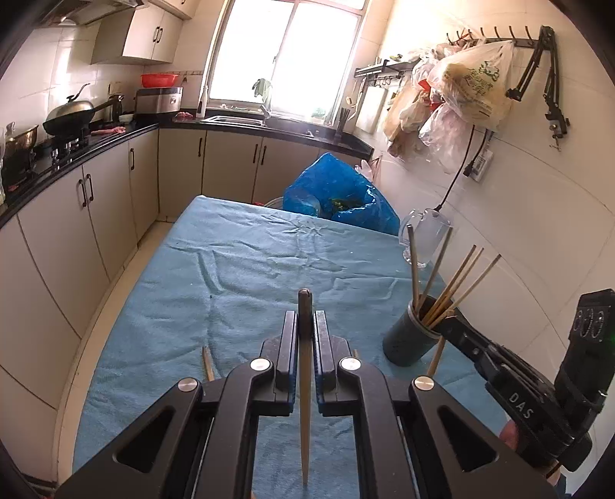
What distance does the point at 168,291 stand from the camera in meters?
0.336

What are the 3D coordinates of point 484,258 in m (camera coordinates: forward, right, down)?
(0.554, 0.528, 0.005)

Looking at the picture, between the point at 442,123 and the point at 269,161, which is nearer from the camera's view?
the point at 442,123

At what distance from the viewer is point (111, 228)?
3.039 feet

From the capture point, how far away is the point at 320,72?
1541 mm

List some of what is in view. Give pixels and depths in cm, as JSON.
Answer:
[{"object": "dark-tipped chopstick", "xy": [306, 403], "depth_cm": 11.0}]

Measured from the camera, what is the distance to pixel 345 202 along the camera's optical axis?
3.095 ft

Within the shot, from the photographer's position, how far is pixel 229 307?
35.2cm

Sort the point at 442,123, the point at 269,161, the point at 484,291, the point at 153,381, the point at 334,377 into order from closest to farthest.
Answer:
the point at 334,377 → the point at 153,381 → the point at 484,291 → the point at 442,123 → the point at 269,161

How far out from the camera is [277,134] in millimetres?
1321

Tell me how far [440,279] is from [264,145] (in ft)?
4.117

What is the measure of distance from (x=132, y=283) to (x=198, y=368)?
3.996 feet

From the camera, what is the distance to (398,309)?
0.449 metres

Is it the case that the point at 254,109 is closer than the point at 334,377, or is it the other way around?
the point at 334,377

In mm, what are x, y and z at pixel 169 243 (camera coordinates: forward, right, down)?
(418, -273, -26)

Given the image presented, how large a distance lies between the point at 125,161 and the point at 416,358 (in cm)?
145.0

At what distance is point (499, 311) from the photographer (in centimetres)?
46.6

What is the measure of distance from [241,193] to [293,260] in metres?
1.215
